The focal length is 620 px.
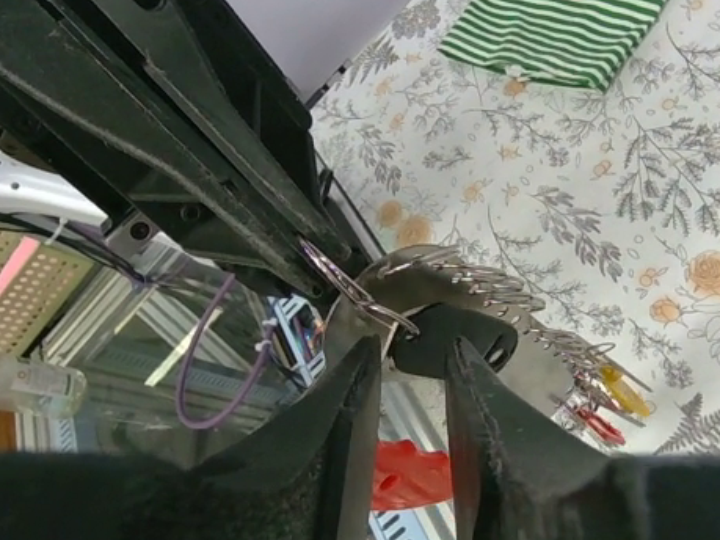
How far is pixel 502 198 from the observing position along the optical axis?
51.2 cm

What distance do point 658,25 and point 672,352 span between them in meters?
0.269

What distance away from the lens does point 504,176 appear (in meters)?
0.518

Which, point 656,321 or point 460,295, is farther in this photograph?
point 656,321

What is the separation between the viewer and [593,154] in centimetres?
47.1

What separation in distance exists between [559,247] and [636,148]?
9.4 centimetres

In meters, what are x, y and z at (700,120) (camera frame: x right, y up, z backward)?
(0.248, 0.109, -0.425)

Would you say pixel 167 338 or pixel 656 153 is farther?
pixel 167 338

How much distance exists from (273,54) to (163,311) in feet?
1.134

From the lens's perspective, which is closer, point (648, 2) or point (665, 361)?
point (665, 361)

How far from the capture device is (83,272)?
90.4cm

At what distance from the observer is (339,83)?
27.89 inches

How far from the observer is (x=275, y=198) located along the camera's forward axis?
139 mm

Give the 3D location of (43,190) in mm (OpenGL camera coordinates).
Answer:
(-229, 58, -467)

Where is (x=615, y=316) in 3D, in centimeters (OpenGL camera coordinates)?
(17.9, -3.3, -41.6)

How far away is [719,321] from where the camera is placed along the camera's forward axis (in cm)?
37.2

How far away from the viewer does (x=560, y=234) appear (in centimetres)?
46.5

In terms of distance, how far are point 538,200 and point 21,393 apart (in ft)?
2.091

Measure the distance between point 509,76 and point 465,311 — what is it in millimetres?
439

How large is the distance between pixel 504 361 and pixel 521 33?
46.3cm

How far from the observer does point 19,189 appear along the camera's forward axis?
1.539 feet

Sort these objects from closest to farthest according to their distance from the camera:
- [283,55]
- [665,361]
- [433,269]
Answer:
[433,269], [665,361], [283,55]

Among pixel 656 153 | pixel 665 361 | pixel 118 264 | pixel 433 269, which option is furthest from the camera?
pixel 118 264
